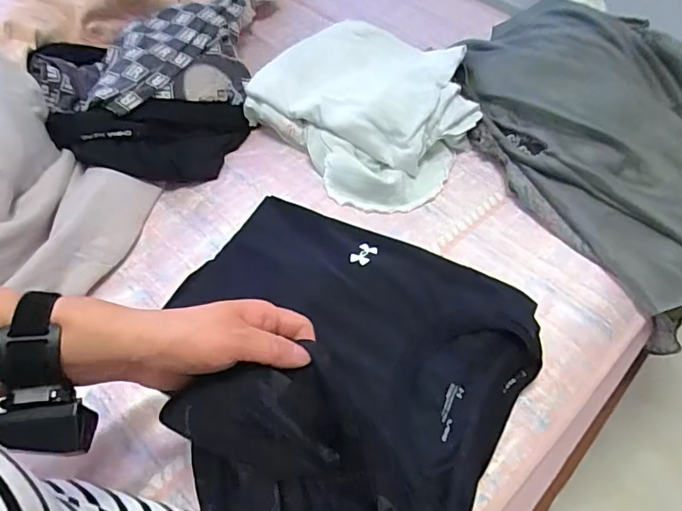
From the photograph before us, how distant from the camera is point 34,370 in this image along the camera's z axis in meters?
0.31

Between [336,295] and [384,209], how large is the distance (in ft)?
0.53

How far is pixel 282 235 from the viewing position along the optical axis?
0.60 metres

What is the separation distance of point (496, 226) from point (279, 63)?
390mm

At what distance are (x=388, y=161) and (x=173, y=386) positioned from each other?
430 millimetres

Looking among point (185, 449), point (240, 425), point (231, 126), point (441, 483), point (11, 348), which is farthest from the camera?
point (231, 126)

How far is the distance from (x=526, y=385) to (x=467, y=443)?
0.10 metres

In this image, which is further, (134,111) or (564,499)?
(564,499)

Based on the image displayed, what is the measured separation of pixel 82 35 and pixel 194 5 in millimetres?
167

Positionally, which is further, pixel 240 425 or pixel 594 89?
pixel 594 89

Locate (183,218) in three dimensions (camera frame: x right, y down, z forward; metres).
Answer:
(-0.204, -0.048, 0.644)

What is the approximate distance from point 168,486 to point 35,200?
34.5 cm

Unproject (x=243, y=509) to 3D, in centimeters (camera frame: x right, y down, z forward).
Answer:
(-6.6, 17.1, 33.5)

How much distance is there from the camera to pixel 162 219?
638mm

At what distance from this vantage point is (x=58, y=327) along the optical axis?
0.32 meters

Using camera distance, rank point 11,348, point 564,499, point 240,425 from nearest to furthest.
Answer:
point 11,348 → point 240,425 → point 564,499

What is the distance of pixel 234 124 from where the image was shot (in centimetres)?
71.1

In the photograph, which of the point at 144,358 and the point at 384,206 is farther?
the point at 384,206

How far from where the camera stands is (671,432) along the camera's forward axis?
1058 millimetres

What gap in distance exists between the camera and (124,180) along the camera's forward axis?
0.62m

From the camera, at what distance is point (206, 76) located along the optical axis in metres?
0.70

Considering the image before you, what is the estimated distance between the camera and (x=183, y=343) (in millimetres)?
330

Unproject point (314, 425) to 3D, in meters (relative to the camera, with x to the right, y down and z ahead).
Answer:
(-0.020, 0.124, 0.364)
